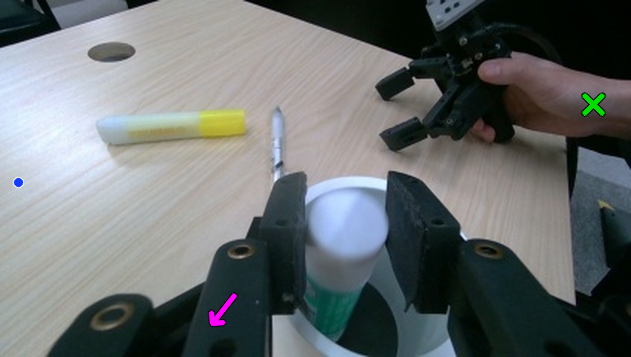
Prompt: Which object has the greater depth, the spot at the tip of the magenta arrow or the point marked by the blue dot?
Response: the point marked by the blue dot

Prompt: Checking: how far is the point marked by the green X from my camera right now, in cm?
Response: 26.3 centimetres

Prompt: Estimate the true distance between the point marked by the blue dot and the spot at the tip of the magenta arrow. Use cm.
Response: 28.4 centimetres

